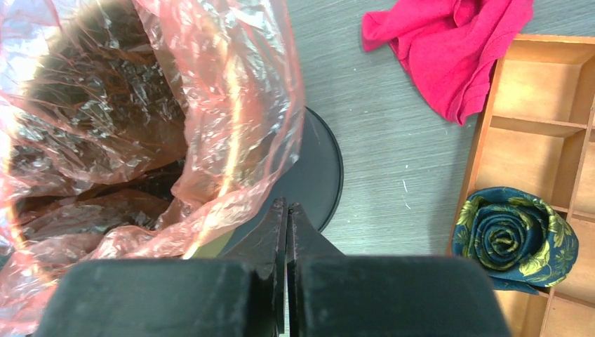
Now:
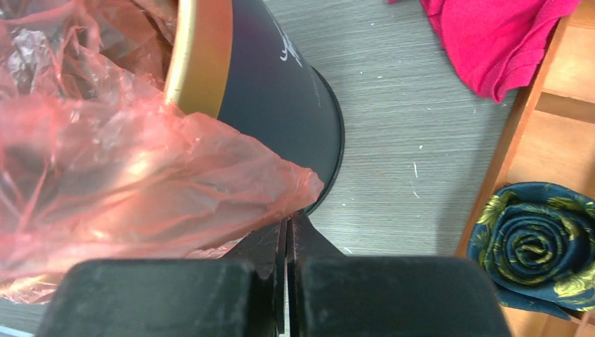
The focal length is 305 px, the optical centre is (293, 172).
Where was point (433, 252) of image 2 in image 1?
[428, 253]
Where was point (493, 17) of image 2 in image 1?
[448, 60]
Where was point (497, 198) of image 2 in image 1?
[468, 202]
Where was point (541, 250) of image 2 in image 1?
[510, 241]
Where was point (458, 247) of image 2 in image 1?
[447, 246]
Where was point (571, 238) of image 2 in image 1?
[527, 228]
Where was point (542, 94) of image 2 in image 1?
[493, 117]
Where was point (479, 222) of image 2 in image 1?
[458, 223]
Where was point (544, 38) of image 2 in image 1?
[487, 75]
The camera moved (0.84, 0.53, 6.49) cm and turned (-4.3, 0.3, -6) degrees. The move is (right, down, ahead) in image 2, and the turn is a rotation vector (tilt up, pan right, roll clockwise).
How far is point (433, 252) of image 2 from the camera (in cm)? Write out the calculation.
Same point in image 1: (428, 253)
Lens distortion: small
Without the rotation = (428, 253) rotated by (4.3, -0.3, 6) degrees = (416, 242)
Parallax in x = 416 - 433 = -17 px
Pixels from centre = 416 - 293 = 123 px
Depth = (focal length * move right - pixels from centre * move ahead) / parallax = (305 * 0.84 - 123 * 6.49) / (-17) = (256.2 - 798.27) / (-17) = -542.07 / (-17) = 31.9 cm
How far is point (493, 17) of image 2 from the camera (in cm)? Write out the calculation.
Same point in image 1: (448, 60)
Lens distortion: small
Without the rotation = (448, 60) rotated by (4.3, -0.3, 6) degrees = (463, 51)
Parallax in y = 51 - 17 = 34 px
Pixels from centre = 51 - 172 = -121 px
Depth = (focal length * move down - pixels from centre * move ahead) / parallax = (305 * 0.53 - (-121) * 6.49) / 34 = (161.65 - (-785.29)) / 34 = 946.94 / 34 = 27.9 cm
